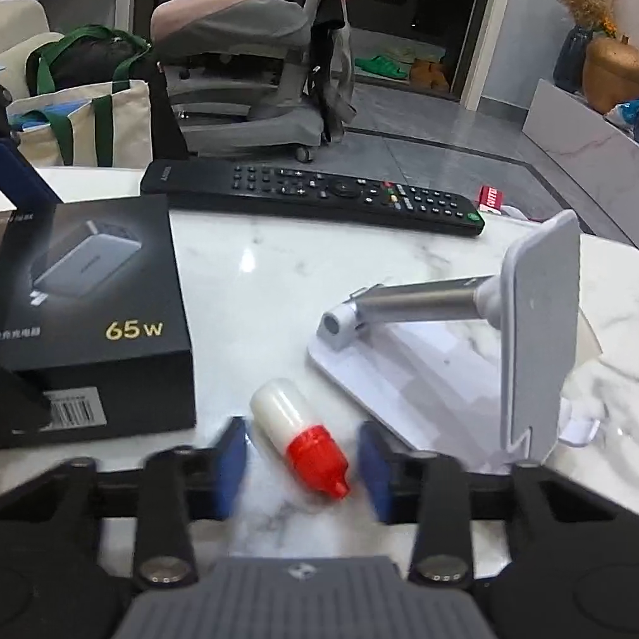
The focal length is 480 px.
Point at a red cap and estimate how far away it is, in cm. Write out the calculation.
Position in the image: (314, 454)
Edges: (299, 434), (342, 498)
Size in pixels = √((342 - 299)² + (498 - 434)²) = 77 px
Actual size ≈ 2.7 cm
Distance from the camera = focal length × actual size / size in pixels = 480 × 2.7 / 77 = 16.8 cm
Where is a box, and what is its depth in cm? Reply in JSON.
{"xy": [68, 295], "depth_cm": 15.4}
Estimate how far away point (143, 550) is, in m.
0.061
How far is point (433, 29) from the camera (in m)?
2.325
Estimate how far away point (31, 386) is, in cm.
13.2
